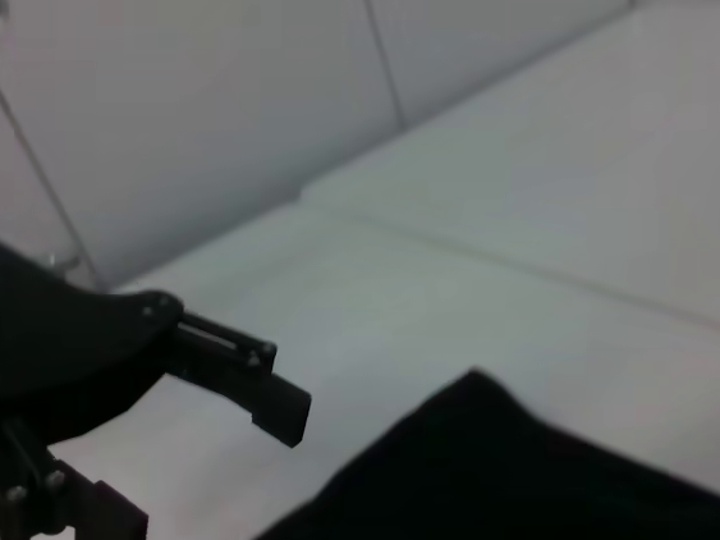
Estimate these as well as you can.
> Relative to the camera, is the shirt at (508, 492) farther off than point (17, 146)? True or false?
False
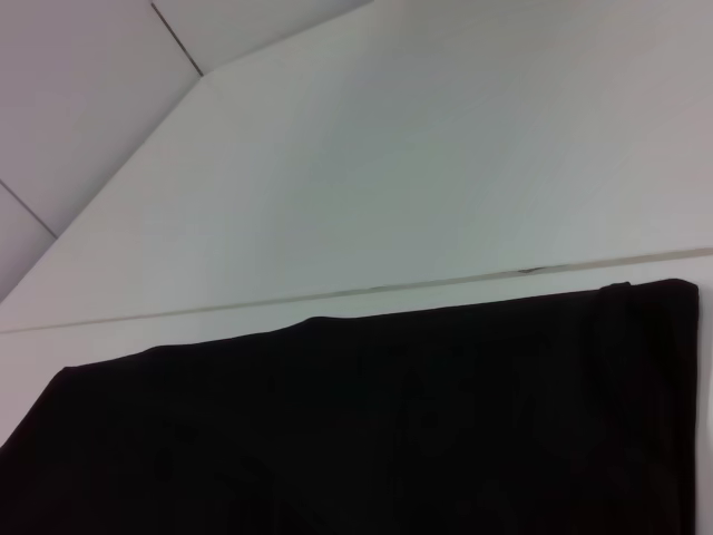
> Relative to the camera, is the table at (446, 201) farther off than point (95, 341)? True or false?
False
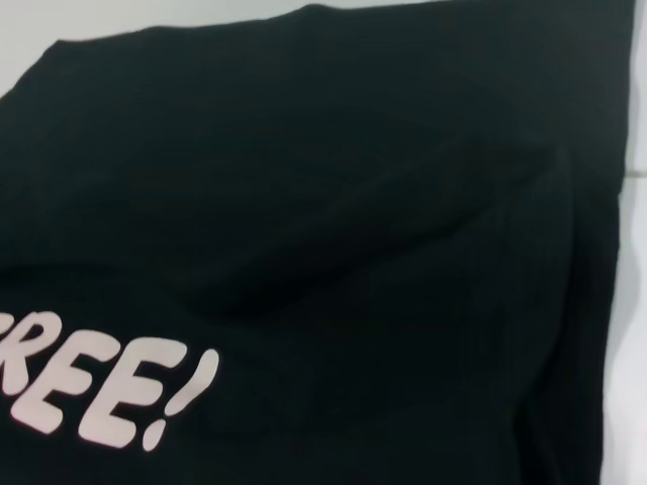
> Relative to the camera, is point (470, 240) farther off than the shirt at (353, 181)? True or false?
False
